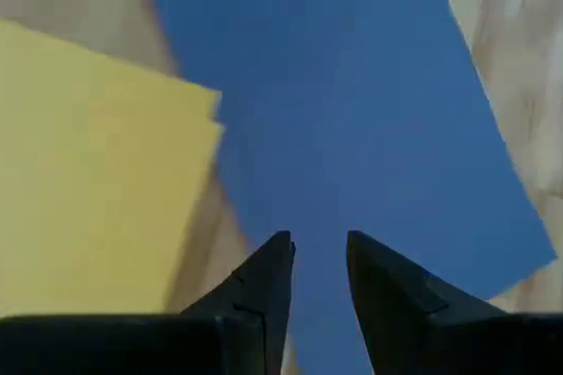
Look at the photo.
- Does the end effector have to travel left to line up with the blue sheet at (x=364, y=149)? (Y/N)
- N.
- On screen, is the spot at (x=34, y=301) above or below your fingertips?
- In the image, the spot at (x=34, y=301) is below the fingertips.
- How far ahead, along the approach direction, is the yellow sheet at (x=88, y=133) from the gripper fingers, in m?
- 0.096 metres ahead.
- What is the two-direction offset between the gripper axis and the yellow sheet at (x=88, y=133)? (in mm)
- Shift 128 millimetres to the left and 20 millimetres up.
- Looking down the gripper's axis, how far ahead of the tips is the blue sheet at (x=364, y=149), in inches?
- The blue sheet at (x=364, y=149): 5.8 inches.
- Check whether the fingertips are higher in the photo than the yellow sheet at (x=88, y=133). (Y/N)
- N.
